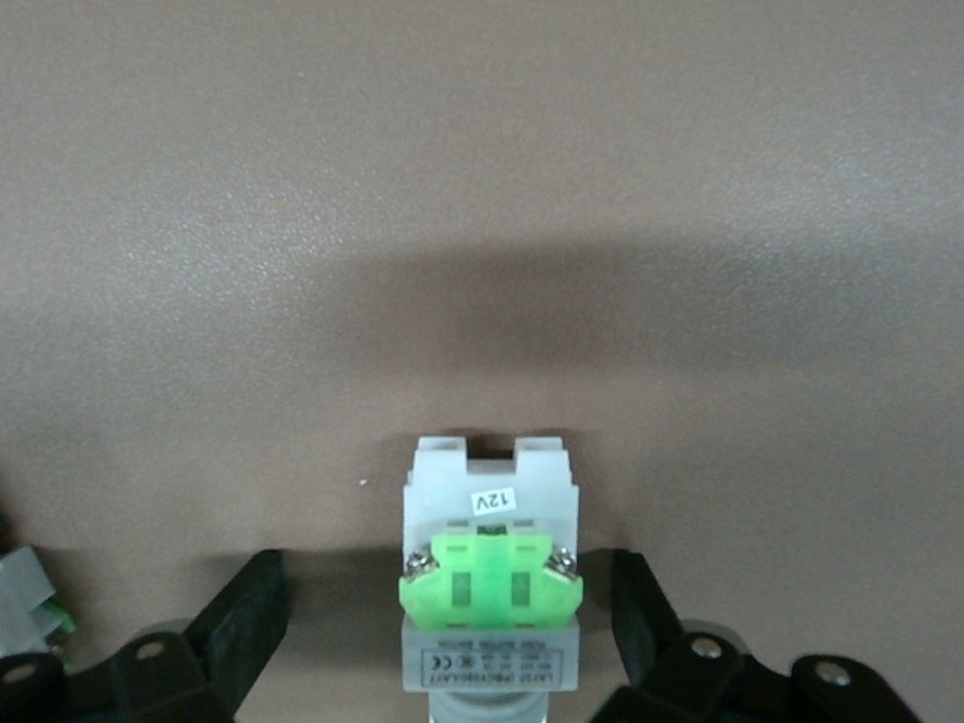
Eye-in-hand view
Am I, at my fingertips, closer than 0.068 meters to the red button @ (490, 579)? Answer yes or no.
Yes

